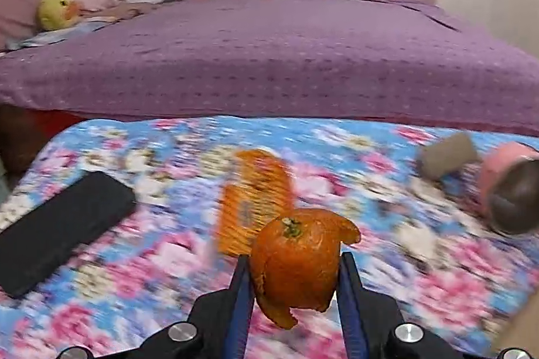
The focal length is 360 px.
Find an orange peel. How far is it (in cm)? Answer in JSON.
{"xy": [294, 276], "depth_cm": 10.1}
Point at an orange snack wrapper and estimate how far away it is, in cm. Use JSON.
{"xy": [251, 199], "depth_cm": 31.5}
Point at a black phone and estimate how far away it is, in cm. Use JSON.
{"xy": [60, 232], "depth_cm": 25.8}
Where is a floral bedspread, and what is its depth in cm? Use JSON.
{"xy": [154, 273], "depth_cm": 24.8}
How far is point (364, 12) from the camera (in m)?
1.484
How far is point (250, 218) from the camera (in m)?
0.299
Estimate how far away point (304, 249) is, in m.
0.103
